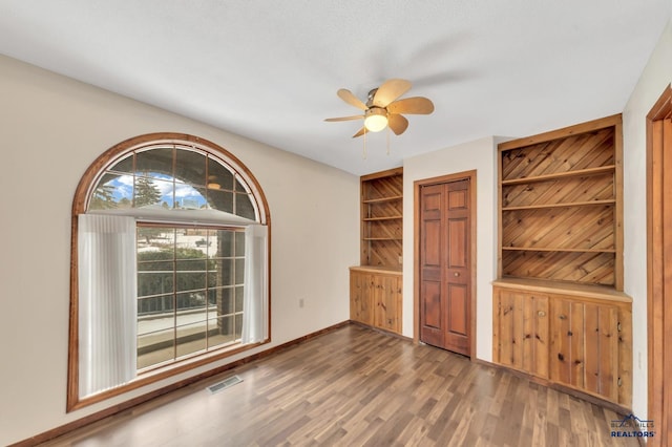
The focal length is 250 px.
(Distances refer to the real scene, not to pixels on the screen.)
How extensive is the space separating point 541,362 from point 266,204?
3.44 metres

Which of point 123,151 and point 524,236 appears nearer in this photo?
point 123,151

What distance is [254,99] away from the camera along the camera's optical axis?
6.99 feet

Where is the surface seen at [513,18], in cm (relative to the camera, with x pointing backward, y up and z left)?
(-132, 108, -94)

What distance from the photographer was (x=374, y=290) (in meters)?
4.06

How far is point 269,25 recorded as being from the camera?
1393 mm

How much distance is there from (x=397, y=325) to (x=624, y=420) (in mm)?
2217

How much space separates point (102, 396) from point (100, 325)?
1.91 feet

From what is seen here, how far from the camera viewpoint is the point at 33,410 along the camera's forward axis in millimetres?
1725

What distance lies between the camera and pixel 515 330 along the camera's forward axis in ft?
8.82

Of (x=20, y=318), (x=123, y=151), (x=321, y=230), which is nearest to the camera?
(x=20, y=318)

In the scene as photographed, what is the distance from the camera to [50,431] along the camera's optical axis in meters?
1.79

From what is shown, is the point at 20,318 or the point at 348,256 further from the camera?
the point at 348,256

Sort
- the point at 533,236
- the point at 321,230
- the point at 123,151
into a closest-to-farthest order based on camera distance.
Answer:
the point at 123,151 < the point at 533,236 < the point at 321,230

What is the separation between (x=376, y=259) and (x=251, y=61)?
3.73m

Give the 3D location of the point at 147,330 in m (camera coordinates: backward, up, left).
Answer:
(-2.42, -1.03, 1.83)

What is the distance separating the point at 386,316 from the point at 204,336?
2.50m

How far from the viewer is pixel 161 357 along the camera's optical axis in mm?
2488

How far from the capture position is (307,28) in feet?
4.62

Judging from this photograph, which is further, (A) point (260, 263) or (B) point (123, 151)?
(A) point (260, 263)

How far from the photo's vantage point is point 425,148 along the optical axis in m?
3.29

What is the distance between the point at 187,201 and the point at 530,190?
396 cm

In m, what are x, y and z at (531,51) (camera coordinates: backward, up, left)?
(-1.56, 1.07, -1.22)
